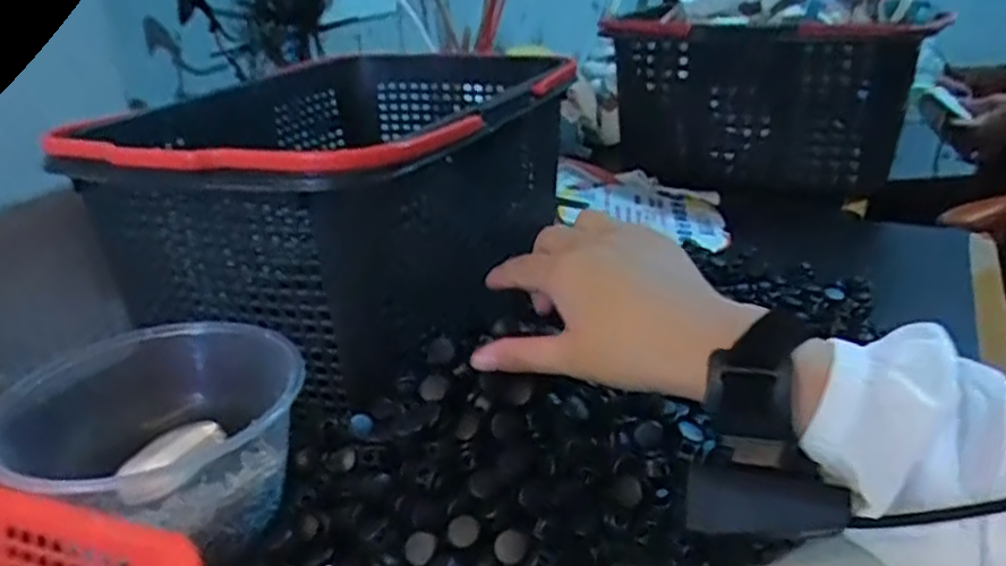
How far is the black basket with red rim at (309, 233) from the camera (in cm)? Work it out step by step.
Edge pixels: (79, 193), (575, 64)
Actual span ≈ 37.0 cm
Apparent span = sqrt((575 - 79)^2 + (193 - 64)^2) = 513 px
Focal length ≈ 770 px
Distance = focal length * actual span / apparent span = 770 * 37.0 / 513 = 55.5 cm
